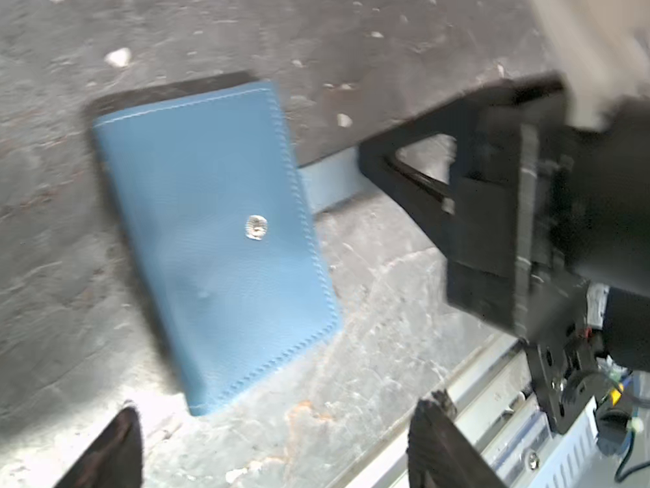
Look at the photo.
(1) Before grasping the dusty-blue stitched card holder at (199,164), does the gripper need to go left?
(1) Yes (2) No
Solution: 1
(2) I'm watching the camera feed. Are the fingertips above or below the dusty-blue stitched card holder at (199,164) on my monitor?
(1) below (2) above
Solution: 1
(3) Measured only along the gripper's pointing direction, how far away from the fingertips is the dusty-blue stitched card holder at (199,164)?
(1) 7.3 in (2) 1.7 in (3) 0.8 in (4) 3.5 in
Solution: 4
